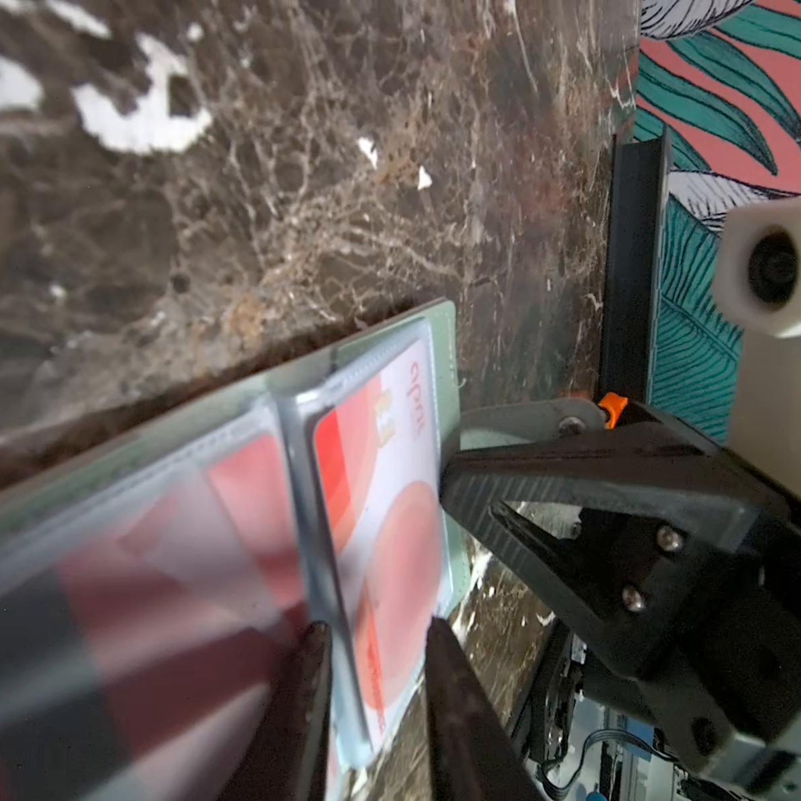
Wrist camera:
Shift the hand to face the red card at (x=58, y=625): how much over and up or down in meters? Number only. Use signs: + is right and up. -0.038, 0.039
